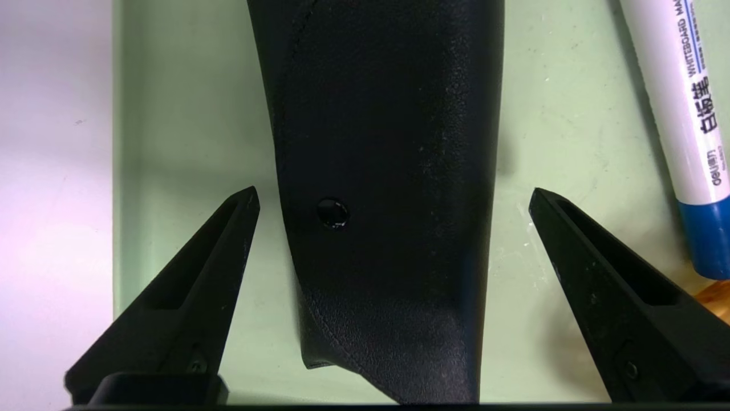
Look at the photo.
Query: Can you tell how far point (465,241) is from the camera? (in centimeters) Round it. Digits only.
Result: 11
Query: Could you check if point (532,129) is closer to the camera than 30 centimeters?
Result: yes
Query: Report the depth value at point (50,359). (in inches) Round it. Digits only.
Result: 6
